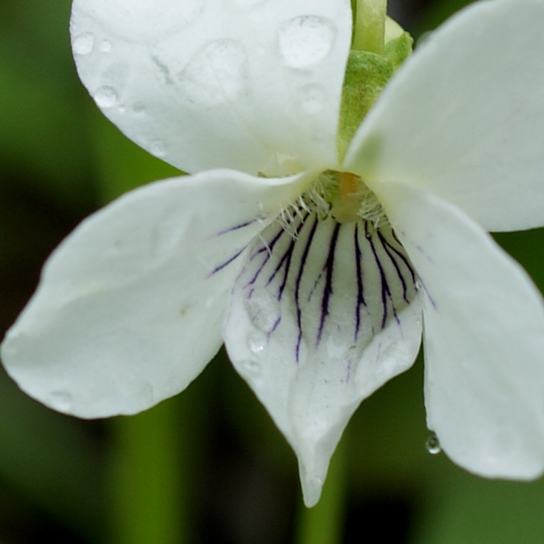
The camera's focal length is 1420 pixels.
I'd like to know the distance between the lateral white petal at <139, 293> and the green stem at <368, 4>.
That's roughly 1.3 cm.
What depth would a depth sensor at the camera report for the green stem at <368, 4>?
It's about 4.8 cm away.
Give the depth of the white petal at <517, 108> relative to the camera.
About 4.2 cm from the camera.
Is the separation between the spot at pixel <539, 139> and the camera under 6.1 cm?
yep
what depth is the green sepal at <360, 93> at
That's 4.7 cm.
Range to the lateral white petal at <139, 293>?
4.4 cm or so.
